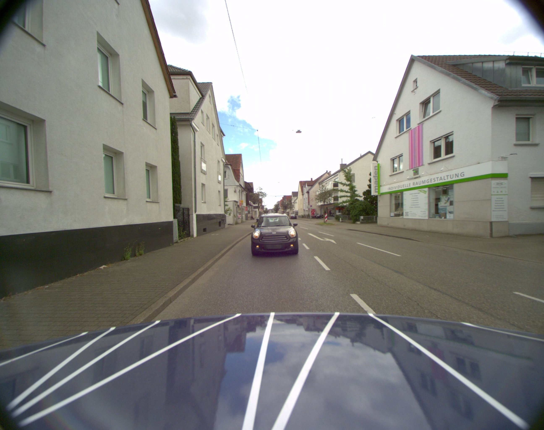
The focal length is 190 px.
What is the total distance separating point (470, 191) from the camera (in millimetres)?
10425

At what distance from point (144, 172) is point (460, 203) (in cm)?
1616

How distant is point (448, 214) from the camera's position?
12160mm

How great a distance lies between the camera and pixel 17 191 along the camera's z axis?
12.8ft

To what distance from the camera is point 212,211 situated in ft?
52.6

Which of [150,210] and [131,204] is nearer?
[131,204]

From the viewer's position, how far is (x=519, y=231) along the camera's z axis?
9.50m

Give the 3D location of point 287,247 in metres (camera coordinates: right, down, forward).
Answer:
(0.53, 1.10, 6.85)

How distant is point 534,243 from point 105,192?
16812 mm

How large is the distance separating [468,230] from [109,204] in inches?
643

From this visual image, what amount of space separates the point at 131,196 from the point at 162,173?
2.21 metres

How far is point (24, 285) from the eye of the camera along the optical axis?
3.58m

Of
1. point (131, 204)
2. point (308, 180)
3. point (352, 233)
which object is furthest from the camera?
point (308, 180)

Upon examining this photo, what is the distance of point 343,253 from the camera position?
7.48m

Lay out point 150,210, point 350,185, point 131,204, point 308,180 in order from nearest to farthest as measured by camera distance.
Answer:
point 131,204 → point 150,210 → point 350,185 → point 308,180

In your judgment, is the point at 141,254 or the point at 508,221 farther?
the point at 508,221

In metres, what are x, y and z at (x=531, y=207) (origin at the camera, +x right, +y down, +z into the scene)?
(13.12, -0.48, 9.69)

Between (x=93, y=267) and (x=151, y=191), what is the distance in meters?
3.74

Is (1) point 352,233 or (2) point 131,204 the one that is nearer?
(2) point 131,204

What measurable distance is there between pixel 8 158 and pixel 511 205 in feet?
59.2

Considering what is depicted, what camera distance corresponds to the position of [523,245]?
806 cm

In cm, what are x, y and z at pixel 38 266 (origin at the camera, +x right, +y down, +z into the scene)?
(-467, 97, 380)

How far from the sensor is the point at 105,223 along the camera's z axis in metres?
5.39
